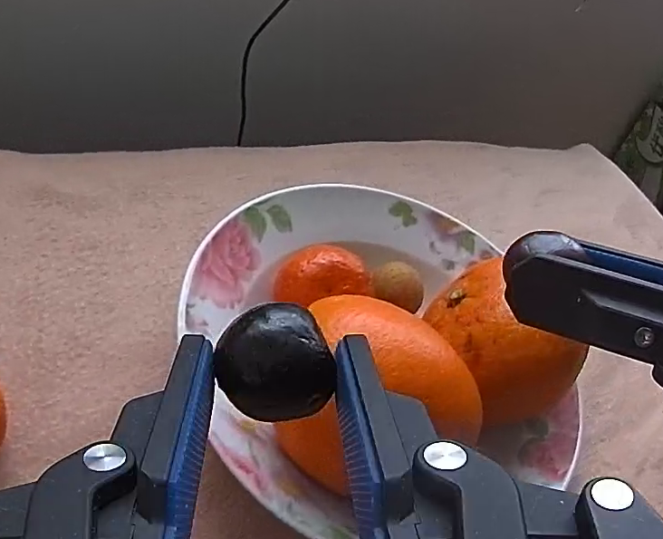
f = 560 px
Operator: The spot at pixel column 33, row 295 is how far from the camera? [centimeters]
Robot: 20.6 cm
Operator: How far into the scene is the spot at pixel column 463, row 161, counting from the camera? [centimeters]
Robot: 39.4 cm
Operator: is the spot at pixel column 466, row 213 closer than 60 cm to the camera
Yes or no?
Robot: yes
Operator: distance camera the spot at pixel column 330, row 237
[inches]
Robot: 10.4 in
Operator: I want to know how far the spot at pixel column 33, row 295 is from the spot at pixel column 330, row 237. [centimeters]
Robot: 13.7 cm
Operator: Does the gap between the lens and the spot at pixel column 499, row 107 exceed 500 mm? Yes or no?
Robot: yes
